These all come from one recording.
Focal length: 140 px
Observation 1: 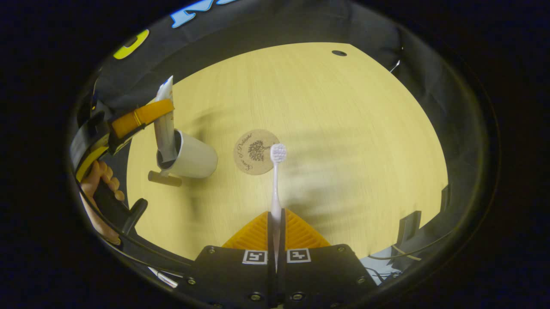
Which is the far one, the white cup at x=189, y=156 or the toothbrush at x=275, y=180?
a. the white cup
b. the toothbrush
a
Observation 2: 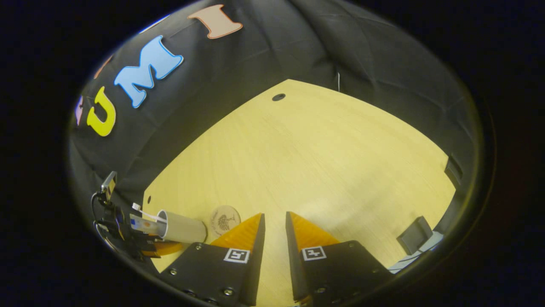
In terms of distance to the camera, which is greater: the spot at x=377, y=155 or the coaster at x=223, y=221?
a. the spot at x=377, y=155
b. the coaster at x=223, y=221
b
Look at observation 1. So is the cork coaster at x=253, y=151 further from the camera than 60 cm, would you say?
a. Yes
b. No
b
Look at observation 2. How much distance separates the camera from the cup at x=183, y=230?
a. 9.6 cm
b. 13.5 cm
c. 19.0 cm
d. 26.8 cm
c
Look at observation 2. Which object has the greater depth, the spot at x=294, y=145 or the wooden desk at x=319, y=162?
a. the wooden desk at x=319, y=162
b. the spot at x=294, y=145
b
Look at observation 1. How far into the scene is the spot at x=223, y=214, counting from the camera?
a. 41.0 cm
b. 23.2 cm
b
